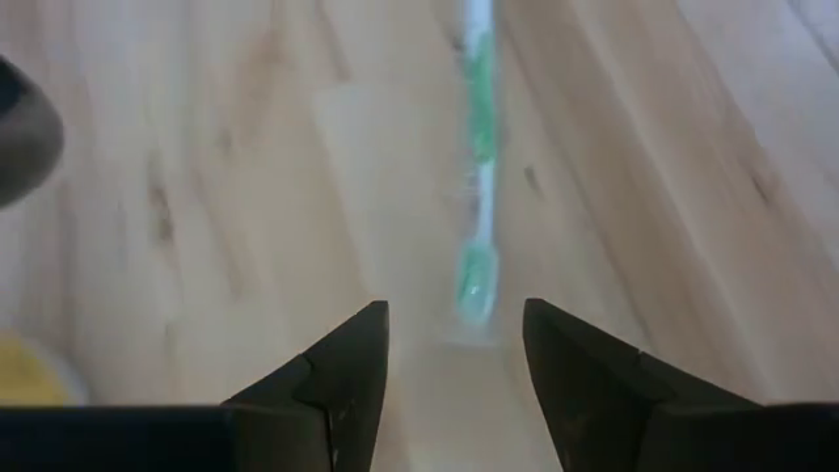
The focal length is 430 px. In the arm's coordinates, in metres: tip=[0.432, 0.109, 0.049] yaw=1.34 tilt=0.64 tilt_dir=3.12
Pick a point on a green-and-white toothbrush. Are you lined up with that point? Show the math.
Green-and-white toothbrush: at (477, 281)
Spot straight below the gripper: (471, 330)
Offset right in the image ≈ 0.003 m
Offset up in the image ≈ 0.019 m
Image right, in the arm's axes = (cos(yaw), sin(yaw)) = (cos(1.34), sin(1.34)) = (0.229, 0.973)
Image up, in the arm's axes = (-sin(yaw), cos(yaw)) = (-0.973, 0.229)
Move = offset right × image right + offset up × image up = 0.003 × (0.229, 0.973) + 0.019 × (-0.973, 0.229) = (-0.018, 0.007) m
Target = tip + move = (0.432, 0.109) + (-0.018, 0.007) = (0.414, 0.116) m
Length of the move = √((-0.018)² + 0.007²) = 0.019 m
Lined up (within 0.02 m)? 0.019 < 0.02, so yes
